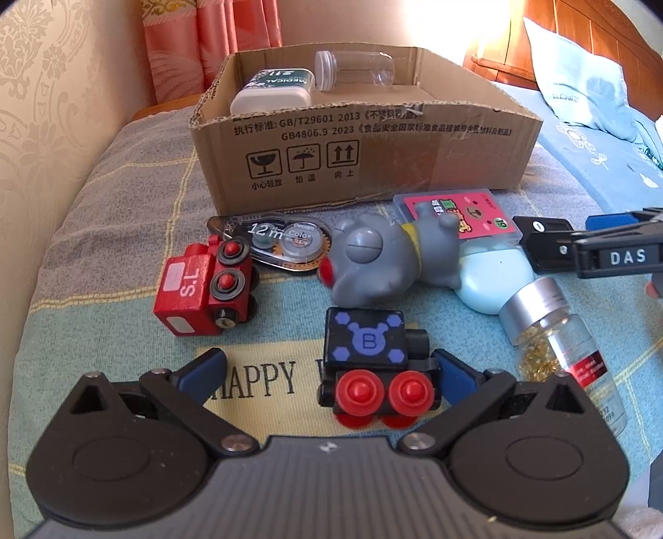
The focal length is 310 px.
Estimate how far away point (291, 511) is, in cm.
4.1
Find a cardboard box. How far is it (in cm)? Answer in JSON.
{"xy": [443, 128], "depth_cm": 17.4}
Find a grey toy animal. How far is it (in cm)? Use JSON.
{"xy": [376, 259], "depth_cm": 13.7}
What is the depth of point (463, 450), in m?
0.05
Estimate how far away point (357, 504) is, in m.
0.04
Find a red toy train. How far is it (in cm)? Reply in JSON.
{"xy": [203, 296], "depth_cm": 14.3}
